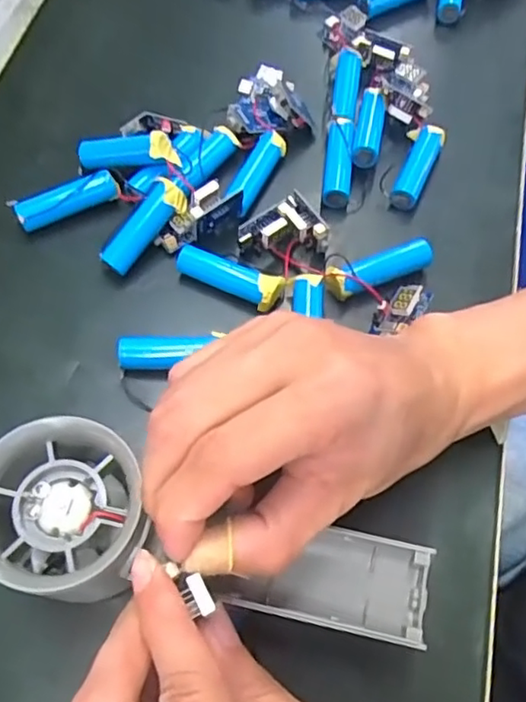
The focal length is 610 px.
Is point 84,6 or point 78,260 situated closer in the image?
point 78,260

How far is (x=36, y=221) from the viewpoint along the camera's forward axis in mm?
305

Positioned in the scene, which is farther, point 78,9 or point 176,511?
point 78,9

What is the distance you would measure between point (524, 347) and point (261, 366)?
0.12 metres

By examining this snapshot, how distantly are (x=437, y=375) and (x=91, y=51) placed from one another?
30.6 centimetres

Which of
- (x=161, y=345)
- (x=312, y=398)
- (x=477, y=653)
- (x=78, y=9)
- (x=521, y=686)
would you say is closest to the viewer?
(x=312, y=398)

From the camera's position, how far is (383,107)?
0.34 metres

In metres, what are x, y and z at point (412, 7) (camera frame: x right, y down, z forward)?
(0.095, -0.217, 0.394)

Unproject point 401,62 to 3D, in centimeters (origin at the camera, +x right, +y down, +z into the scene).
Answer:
(7.9, -16.4, 35.3)

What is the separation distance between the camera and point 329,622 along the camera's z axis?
8.11 inches

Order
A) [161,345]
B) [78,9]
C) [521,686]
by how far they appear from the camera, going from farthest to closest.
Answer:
[78,9] → [521,686] → [161,345]

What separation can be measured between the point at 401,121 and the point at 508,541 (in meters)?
0.28

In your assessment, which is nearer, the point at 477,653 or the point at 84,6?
the point at 477,653

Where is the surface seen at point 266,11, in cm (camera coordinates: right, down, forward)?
(0.2, -21.5, 39.6)

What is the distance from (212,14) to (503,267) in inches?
9.79

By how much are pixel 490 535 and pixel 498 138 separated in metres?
0.22

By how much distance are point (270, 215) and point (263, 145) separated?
5.3 cm

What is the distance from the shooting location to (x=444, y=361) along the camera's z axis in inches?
9.18

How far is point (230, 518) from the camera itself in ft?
0.63

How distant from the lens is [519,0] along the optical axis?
40.9 centimetres

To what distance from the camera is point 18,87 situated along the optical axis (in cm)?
36.9

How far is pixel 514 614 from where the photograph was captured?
0.37 meters

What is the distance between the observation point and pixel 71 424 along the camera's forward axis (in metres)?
0.21
